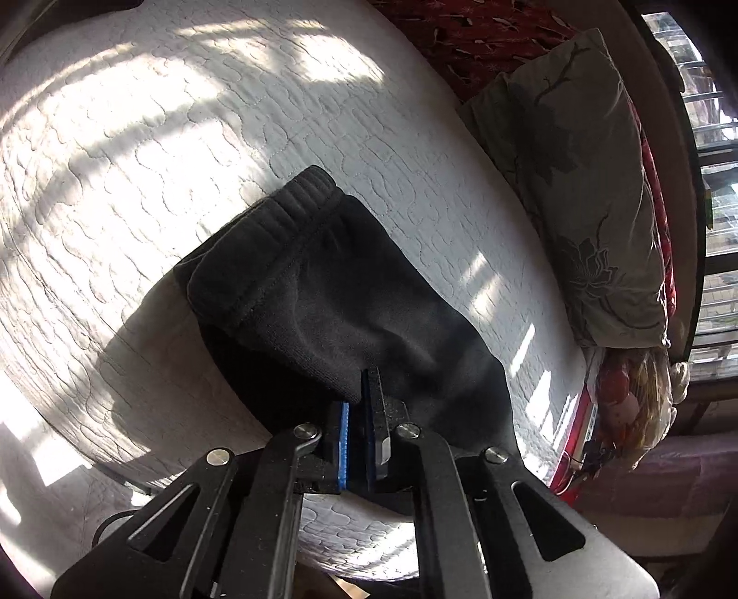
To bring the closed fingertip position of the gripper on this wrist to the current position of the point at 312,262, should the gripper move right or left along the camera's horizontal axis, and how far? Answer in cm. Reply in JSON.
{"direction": "left", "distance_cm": 2.4}

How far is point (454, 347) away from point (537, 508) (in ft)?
0.560

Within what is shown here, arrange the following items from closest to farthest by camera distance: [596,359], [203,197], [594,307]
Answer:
[203,197]
[594,307]
[596,359]

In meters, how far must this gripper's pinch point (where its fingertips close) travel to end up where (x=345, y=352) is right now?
0.031

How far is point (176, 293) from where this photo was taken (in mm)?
125

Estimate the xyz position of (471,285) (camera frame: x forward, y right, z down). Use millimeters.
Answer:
(255, 110, -16)

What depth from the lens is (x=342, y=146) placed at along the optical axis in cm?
18.5

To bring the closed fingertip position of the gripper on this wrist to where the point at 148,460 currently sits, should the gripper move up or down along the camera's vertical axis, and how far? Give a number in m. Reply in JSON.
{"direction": "down", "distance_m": 0.057}

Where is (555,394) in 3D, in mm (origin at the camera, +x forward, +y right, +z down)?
(410, 370, 171)

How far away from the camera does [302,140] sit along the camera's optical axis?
0.166 m

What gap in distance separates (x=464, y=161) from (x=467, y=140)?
5.2cm

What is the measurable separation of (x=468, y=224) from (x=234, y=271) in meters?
0.235

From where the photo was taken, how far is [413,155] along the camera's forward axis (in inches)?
9.00

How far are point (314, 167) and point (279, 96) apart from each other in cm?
7.4

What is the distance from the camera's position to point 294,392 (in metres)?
0.138

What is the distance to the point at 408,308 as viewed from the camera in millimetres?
192

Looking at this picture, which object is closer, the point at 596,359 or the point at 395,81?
the point at 395,81

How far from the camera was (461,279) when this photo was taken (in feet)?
0.811

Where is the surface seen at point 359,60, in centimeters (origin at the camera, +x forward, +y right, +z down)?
(21.1, 0.4, -24.6)

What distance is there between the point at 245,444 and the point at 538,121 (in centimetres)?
46.7

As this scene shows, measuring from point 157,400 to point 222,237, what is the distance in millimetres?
93

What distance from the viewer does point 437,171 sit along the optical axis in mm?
247

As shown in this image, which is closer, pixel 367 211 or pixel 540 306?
pixel 367 211

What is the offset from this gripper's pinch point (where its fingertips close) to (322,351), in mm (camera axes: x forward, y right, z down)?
(17, -17, -9)

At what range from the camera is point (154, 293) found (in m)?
0.118

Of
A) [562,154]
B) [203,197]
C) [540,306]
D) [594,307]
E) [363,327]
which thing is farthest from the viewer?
[594,307]
